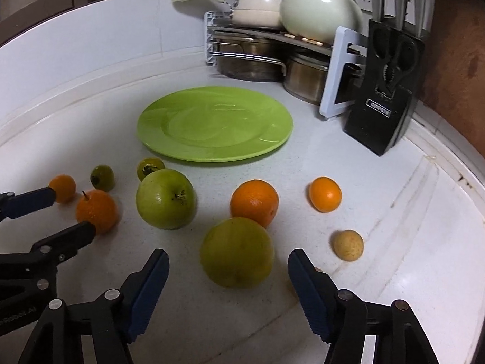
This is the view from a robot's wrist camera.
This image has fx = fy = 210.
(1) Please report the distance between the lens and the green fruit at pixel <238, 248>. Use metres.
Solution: approximately 0.122 m
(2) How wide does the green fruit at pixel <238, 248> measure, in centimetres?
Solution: approximately 4.7 cm
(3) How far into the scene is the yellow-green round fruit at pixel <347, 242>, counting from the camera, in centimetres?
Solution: approximately 15.3 cm
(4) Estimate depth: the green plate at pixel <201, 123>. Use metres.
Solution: approximately 0.294 m
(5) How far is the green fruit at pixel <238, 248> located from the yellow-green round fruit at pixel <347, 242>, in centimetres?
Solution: approximately 9.7 cm
